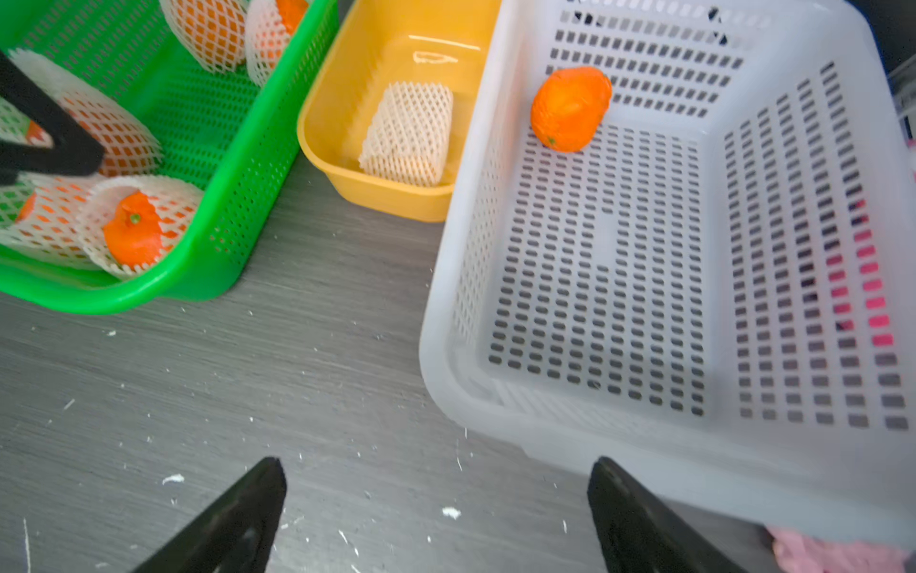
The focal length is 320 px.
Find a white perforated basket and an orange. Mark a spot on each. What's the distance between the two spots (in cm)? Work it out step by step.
White perforated basket: at (672, 309), depth ≈ 27.3 cm
Orange: at (570, 104), depth ≈ 27.2 cm
Gap across the image ≈ 18.5 cm
Depth gap = 27.3 - 27.2 = 0.1 cm
Total distance = √(gap across the image² + depth gap²) = √(18.5² + 0.1²) = 18.5 cm
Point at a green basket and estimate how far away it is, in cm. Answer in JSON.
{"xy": [224, 130], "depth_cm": 34.2}
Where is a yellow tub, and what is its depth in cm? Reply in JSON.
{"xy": [402, 40], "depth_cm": 37.2}
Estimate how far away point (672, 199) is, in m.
0.30
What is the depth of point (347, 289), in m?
0.29
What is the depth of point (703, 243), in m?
0.29
